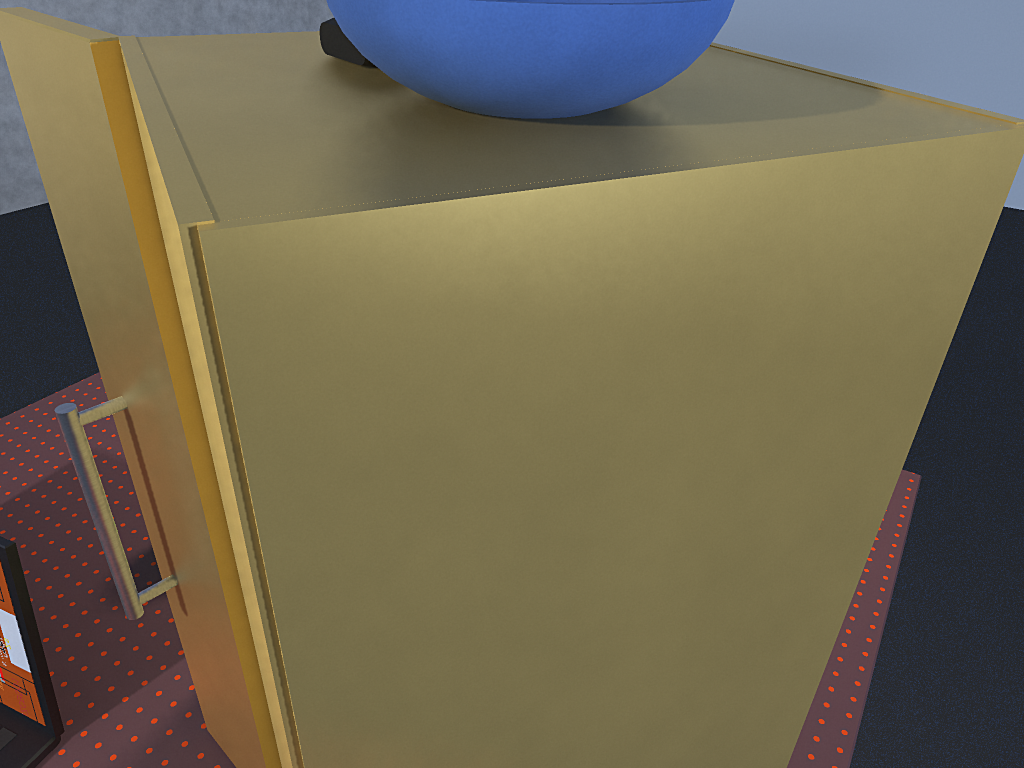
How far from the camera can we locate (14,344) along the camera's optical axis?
100.32 inches

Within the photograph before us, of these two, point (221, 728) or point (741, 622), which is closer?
point (741, 622)

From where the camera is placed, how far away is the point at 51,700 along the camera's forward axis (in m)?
0.622

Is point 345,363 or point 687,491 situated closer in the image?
point 345,363

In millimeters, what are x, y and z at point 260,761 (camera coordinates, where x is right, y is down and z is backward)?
(-183, 274, -556)

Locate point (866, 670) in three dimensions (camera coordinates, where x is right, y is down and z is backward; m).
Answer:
(0.338, 0.273, -0.730)

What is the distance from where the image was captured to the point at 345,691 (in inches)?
8.30

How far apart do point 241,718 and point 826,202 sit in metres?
0.528

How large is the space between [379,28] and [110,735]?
0.680m

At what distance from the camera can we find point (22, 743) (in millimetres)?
630

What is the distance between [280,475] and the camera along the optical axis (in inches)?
6.53

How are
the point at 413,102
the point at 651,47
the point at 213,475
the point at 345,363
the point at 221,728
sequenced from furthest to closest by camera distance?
the point at 221,728 → the point at 213,475 → the point at 413,102 → the point at 651,47 → the point at 345,363

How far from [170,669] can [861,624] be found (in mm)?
674

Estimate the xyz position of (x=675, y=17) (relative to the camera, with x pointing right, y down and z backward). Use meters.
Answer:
(0.038, -0.085, -0.177)

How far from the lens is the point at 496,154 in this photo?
17.9 centimetres

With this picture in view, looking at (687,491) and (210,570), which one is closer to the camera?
(687,491)

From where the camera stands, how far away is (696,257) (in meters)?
0.188

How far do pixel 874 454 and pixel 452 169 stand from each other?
0.191 m

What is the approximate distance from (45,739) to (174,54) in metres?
0.608

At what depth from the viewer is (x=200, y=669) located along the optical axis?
22.89 inches

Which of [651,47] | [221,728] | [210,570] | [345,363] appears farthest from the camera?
[221,728]

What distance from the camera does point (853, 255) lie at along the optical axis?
21.3 cm

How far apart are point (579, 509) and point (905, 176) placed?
0.127 metres
